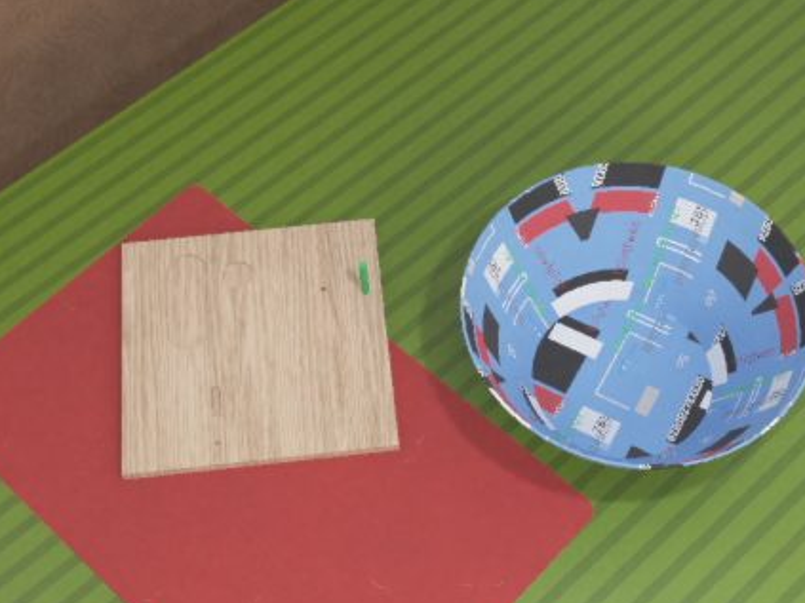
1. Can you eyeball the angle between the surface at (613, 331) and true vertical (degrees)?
About 90 deg
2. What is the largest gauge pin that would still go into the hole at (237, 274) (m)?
About 0.026 meters
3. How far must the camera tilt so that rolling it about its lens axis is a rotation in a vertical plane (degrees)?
About 59 deg
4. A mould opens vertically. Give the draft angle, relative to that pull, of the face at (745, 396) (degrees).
About 28 deg
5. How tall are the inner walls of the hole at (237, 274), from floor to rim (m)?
About 0.004 meters
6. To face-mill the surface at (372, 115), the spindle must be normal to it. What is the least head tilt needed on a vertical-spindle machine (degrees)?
About 0 deg
